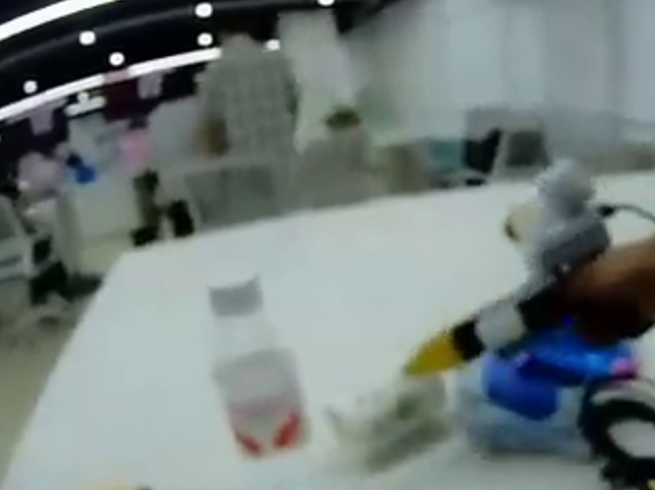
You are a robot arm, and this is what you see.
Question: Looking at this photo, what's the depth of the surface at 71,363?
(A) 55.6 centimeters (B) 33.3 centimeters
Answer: (A)

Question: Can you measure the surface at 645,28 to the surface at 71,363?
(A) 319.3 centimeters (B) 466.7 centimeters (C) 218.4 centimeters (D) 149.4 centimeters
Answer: (A)

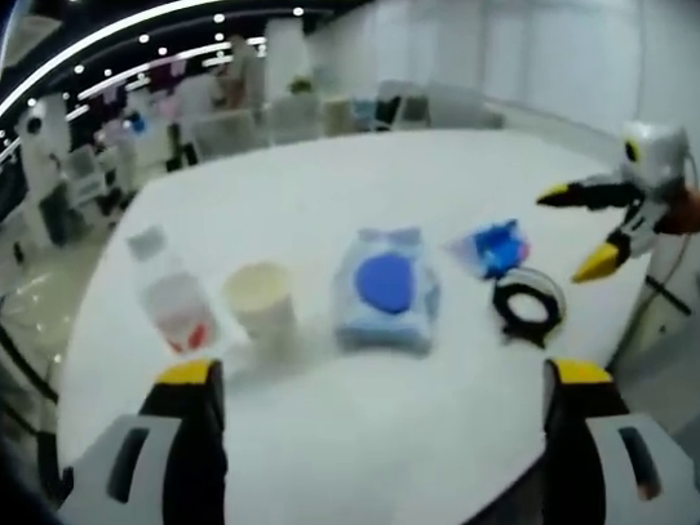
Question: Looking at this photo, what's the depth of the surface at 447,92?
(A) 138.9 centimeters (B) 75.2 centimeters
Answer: (A)

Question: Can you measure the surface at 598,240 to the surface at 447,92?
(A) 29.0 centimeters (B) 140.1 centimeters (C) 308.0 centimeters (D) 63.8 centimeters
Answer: (B)

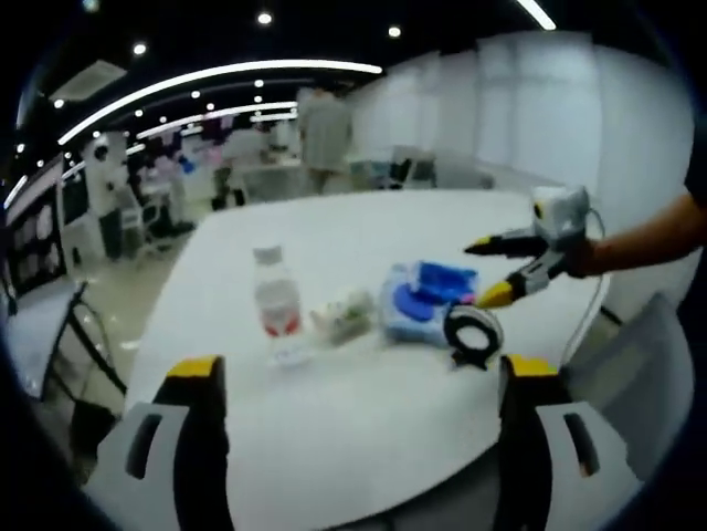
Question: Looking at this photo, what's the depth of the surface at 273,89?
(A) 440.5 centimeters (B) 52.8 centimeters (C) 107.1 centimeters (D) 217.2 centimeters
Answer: (A)

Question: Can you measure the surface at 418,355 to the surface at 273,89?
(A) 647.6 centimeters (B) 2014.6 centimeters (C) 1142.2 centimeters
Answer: (A)

